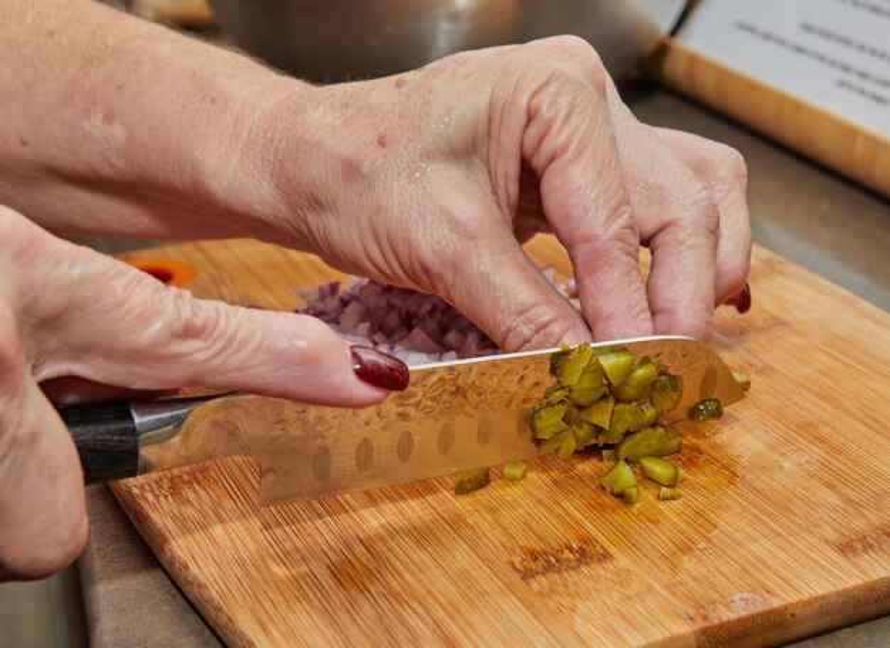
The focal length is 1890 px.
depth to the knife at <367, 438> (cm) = 62.1
